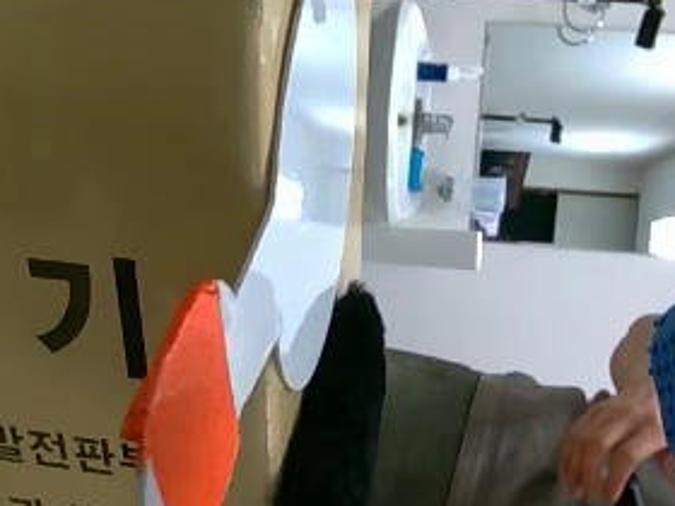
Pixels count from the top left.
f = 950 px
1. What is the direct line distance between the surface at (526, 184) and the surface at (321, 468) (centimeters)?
259.0 cm.
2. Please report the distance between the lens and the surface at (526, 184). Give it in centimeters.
268.0 cm.
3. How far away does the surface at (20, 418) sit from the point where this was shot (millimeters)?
145 mm.
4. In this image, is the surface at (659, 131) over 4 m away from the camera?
No.
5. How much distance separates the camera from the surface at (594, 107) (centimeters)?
265.6 cm.
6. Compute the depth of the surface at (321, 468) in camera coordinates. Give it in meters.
0.157 m.
